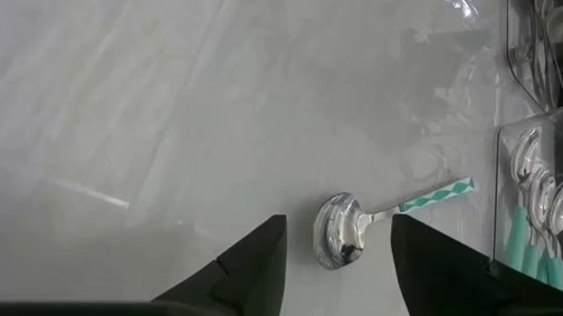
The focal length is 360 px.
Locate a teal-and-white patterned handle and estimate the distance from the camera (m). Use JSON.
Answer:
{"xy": [435, 195], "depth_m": 0.239}

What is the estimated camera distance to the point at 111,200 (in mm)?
132

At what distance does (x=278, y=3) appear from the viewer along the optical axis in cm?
19.4

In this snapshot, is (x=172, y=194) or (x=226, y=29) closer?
(x=172, y=194)

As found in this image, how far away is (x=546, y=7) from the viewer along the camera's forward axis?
1.434 ft

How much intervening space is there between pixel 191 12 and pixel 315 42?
73 millimetres

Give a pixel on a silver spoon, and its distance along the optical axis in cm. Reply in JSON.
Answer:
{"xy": [342, 231], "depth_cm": 17.9}

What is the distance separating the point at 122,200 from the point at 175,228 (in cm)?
2.3

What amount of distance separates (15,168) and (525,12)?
507mm

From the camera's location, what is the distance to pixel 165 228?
0.142 metres

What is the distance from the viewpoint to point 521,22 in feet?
1.309

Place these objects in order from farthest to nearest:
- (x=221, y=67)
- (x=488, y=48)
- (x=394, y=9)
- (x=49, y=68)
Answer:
1. (x=488, y=48)
2. (x=394, y=9)
3. (x=221, y=67)
4. (x=49, y=68)

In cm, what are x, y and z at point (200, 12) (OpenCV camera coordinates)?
(-3.6, -6.5, 16.5)

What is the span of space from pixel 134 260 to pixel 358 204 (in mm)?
113

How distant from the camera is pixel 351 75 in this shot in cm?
21.9

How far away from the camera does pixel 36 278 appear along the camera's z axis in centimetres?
11.6

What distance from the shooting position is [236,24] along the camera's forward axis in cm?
17.6

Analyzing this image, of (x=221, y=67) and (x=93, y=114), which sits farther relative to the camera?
(x=221, y=67)

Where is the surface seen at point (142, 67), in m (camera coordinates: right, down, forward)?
(-0.055, -0.036, 0.146)
